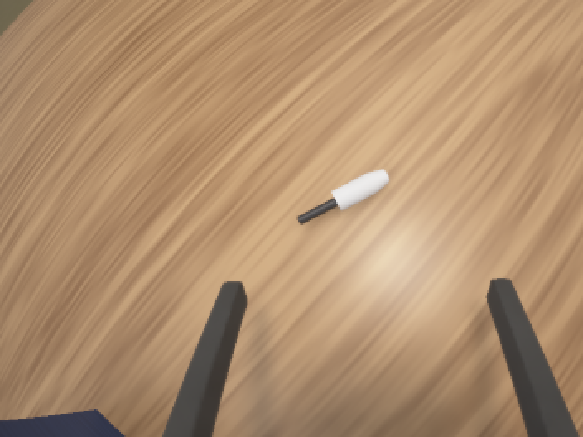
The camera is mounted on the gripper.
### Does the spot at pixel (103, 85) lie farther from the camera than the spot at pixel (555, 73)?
yes

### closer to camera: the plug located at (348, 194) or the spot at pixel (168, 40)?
plug located at (348, 194)

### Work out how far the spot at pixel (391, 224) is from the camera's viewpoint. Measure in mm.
150

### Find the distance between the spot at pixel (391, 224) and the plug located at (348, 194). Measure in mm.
22

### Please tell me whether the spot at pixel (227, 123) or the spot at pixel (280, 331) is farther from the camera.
spot at pixel (227, 123)

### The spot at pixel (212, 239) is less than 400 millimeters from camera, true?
yes

